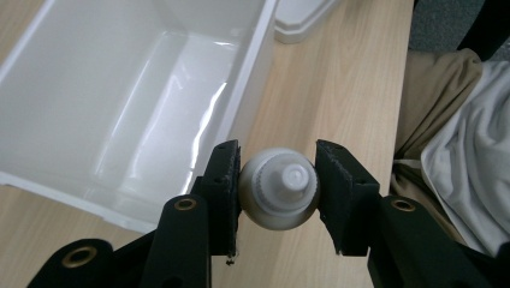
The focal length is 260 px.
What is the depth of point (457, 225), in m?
0.32
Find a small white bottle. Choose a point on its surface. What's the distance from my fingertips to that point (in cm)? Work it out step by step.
Where the fingertips would meet: at (277, 161), depth ≈ 11.4 cm
Small white bottle: at (279, 190), depth ≈ 8.4 cm
Forward = object depth - fingertip depth = 8.4 - 11.4 = -3.0 cm
Right of the fingertips ≈ -0.2 cm
Down from the fingertips ≈ 0.7 cm
Straight-line distance = sqrt(forward^2 + right^2 + down^2) = sqrt((-3.0)^2 + (-0.2)^2 + 0.7^2) = 3.1 cm
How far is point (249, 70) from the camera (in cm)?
17.7
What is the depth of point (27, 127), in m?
0.21
